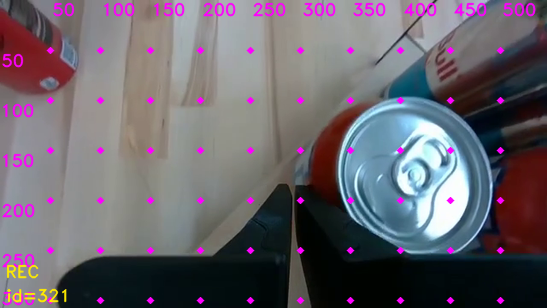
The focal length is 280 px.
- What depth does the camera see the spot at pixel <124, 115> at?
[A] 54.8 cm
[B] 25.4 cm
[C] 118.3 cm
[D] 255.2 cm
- [B] 25.4 cm
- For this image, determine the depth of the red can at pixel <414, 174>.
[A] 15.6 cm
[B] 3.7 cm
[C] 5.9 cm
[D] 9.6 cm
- [D] 9.6 cm
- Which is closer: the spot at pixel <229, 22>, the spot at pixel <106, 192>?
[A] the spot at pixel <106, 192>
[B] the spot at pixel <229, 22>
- [A] the spot at pixel <106, 192>
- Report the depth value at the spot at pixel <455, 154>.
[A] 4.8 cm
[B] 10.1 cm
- [B] 10.1 cm
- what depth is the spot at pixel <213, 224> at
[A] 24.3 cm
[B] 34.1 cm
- [A] 24.3 cm
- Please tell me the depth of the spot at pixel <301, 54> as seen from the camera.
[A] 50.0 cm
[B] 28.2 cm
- [B] 28.2 cm
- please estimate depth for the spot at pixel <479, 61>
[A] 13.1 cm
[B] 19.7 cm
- [A] 13.1 cm
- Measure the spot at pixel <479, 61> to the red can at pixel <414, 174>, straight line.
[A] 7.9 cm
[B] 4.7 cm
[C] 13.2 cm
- [A] 7.9 cm
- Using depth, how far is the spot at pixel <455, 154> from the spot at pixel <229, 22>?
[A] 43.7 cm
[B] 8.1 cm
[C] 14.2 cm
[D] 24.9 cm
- [D] 24.9 cm
